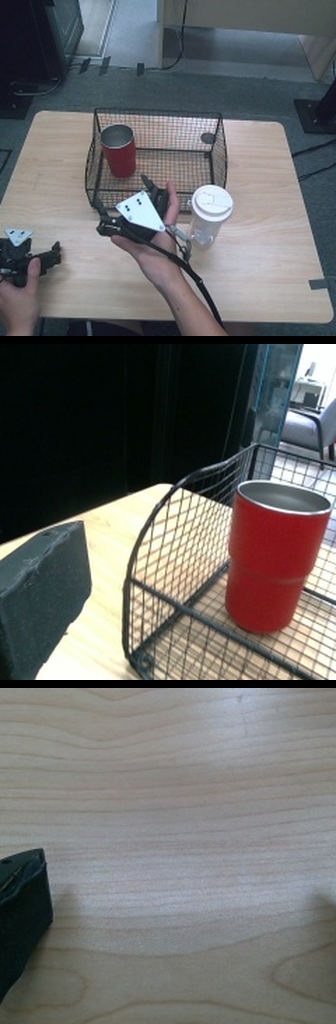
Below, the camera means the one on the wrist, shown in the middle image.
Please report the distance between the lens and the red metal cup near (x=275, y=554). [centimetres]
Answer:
24.8 centimetres
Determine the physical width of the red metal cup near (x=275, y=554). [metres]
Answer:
0.074 metres
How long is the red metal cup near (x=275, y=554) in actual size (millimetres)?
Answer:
150 millimetres
